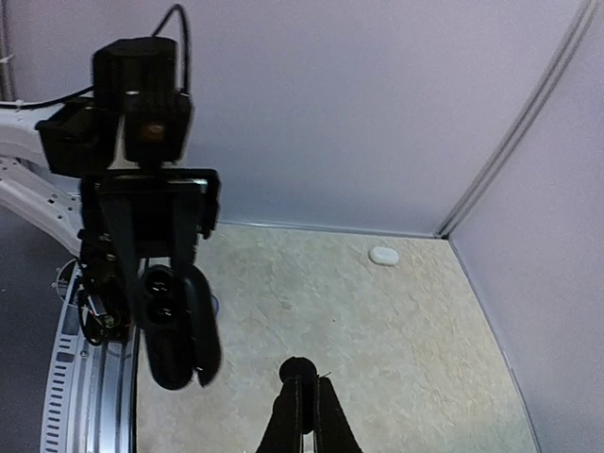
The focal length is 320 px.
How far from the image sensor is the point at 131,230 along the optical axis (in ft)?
0.562

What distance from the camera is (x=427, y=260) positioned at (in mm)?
719

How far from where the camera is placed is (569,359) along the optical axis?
434 millimetres

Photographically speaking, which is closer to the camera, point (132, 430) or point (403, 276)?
point (132, 430)

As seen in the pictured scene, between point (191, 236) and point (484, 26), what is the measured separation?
1.928 ft

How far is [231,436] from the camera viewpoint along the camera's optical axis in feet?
1.178

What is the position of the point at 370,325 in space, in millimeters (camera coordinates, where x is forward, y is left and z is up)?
(551, -120, -179)

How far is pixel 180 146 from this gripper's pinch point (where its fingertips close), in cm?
13.9

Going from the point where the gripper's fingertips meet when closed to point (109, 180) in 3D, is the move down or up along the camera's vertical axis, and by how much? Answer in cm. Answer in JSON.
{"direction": "up", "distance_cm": 8.2}

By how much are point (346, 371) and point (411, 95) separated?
492 mm

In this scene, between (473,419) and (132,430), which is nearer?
(132,430)

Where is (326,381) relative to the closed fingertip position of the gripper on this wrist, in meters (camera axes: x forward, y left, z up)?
(-0.008, -0.005, 0.007)

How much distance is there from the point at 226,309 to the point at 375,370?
265 millimetres

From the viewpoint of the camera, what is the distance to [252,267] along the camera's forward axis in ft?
1.861

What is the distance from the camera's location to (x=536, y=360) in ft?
1.667

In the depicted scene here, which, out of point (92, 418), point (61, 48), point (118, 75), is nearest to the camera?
point (118, 75)

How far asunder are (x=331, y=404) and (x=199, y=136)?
53.6cm

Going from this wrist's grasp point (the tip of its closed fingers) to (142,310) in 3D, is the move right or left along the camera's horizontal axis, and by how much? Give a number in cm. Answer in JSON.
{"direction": "left", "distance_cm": 8.3}

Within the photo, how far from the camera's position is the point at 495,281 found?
656mm

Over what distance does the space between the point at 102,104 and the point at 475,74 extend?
23.81 inches

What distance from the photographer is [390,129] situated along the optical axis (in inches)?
23.13

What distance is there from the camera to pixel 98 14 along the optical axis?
336mm

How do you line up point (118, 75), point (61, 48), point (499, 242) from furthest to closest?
point (499, 242)
point (61, 48)
point (118, 75)

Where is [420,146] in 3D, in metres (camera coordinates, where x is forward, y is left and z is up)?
(0.630, -0.244, 0.163)

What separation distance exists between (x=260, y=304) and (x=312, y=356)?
0.399 ft

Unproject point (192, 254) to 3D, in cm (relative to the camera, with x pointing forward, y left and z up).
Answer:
(18.5, 6.6, -1.8)
